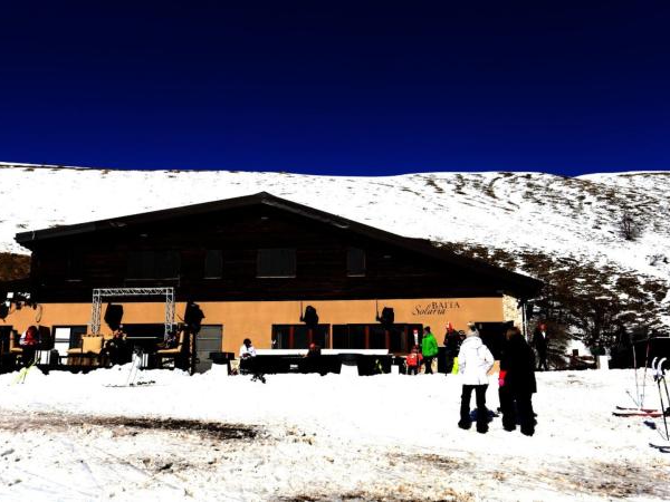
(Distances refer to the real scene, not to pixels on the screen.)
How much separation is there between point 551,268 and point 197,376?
34195 millimetres

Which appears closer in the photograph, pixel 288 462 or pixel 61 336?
pixel 288 462

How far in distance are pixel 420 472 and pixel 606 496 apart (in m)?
1.81

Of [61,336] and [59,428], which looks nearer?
[59,428]

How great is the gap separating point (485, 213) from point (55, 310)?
4738cm

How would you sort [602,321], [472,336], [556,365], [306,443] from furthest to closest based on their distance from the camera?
[602,321], [556,365], [472,336], [306,443]

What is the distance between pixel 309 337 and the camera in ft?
77.6

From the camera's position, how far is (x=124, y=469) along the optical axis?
630 cm

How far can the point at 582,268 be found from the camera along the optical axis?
4571 cm

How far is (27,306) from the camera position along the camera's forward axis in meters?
24.5

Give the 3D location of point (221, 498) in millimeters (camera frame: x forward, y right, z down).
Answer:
(5482, -996, 2174)

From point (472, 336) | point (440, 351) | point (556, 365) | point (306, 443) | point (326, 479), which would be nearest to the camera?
point (326, 479)

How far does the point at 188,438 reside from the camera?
8221mm

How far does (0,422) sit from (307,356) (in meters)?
9.82

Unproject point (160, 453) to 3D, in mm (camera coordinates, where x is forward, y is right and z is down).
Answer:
(7138, -2009, 2331)

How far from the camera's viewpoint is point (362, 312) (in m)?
23.7

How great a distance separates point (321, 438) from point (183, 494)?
3.36 metres

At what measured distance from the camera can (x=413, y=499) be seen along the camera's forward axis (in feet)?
18.6

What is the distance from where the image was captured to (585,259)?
4818cm

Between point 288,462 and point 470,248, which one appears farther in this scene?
point 470,248

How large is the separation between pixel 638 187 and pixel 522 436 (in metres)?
80.6

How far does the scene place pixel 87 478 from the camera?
19.3 feet

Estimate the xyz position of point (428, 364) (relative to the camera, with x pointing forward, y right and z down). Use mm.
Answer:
(18732, 2749, 3351)
